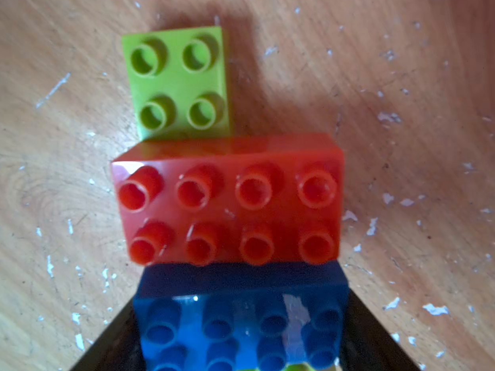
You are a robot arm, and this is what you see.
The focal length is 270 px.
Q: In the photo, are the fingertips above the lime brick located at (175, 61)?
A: No.
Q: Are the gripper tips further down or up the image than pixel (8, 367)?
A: Up.
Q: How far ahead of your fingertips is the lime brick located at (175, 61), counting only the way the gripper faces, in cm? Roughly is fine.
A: 2cm.
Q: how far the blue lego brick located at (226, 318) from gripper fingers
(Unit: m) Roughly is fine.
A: 0.02m.
